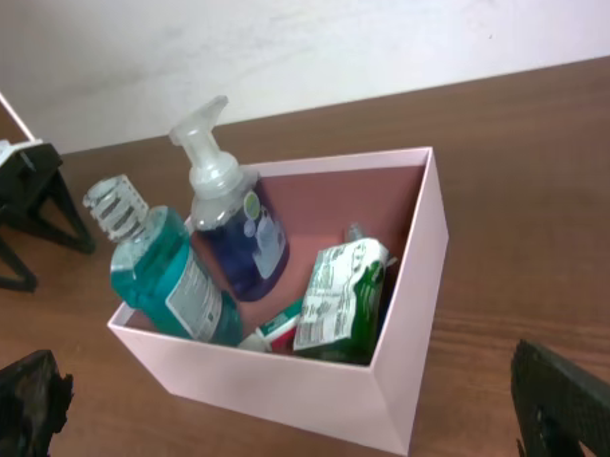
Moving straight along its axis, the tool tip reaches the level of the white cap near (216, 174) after 10.1 inches.
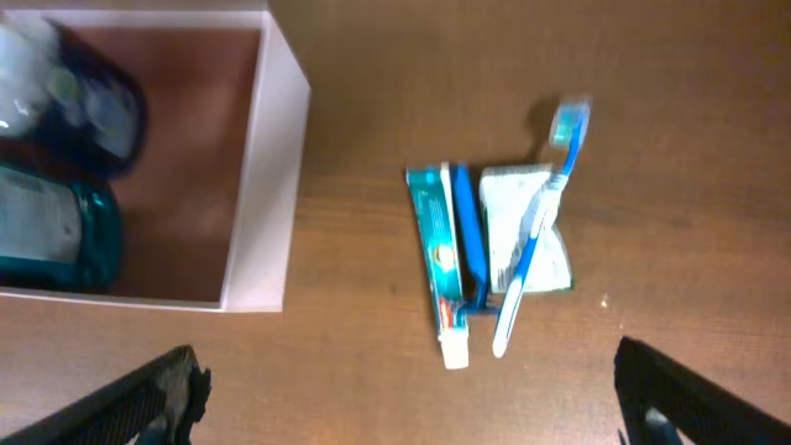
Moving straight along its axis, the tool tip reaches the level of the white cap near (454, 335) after 5.7 inches.
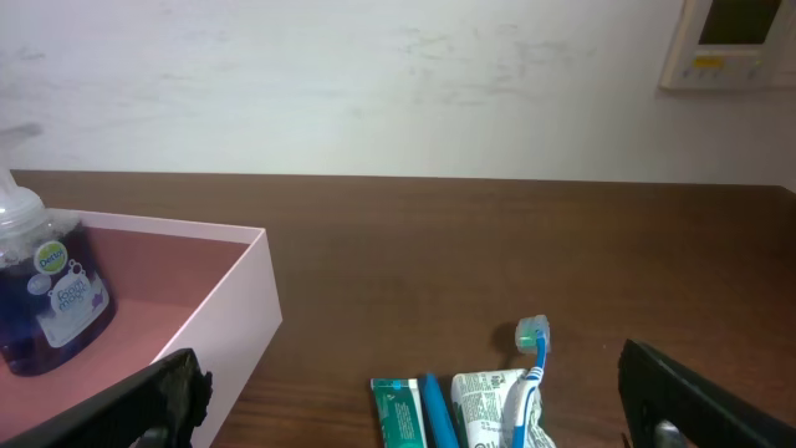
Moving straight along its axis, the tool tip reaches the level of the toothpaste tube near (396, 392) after 5.1 inches.
